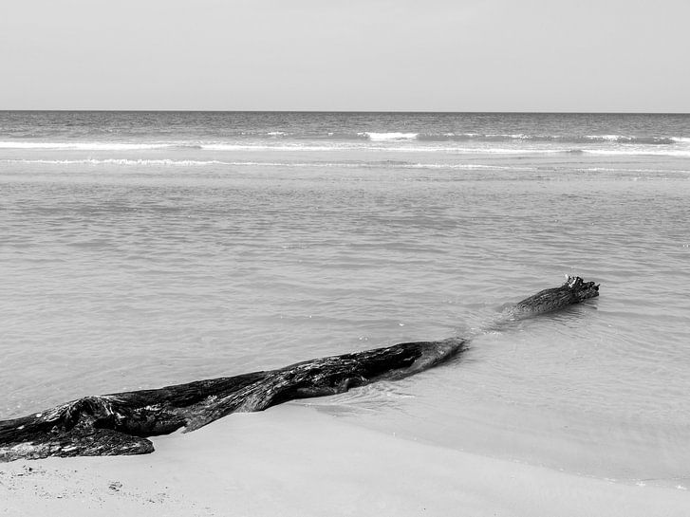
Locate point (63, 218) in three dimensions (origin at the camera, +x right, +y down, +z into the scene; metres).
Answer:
(-5.24, -0.74, 12.48)

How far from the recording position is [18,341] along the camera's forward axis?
5.92 m

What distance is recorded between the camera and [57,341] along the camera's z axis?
5973 millimetres

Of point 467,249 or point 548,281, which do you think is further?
point 467,249

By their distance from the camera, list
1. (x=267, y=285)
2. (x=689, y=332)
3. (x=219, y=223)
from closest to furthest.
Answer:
(x=689, y=332)
(x=267, y=285)
(x=219, y=223)

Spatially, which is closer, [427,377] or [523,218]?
[427,377]

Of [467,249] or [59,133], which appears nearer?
[467,249]

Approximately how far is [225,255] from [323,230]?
2.55 metres

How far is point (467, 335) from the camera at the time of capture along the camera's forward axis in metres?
6.44

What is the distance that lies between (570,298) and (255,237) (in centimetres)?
540

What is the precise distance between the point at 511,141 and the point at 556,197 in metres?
29.8

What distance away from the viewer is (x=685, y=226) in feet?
41.3

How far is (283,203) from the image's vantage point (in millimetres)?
15129

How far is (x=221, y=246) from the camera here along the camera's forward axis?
10292 mm

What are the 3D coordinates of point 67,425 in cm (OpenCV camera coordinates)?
(-162, 98, 392)

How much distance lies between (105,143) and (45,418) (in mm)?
38473

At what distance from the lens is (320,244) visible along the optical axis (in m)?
10.5

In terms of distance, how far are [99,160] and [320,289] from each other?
22.1 metres

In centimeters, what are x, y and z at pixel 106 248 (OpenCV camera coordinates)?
(-352, -15, 994)

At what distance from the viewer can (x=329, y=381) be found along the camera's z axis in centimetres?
503

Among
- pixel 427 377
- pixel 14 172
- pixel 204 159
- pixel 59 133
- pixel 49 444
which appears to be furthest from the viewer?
pixel 59 133

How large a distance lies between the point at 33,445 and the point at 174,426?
0.83 m

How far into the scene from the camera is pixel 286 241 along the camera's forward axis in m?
10.7
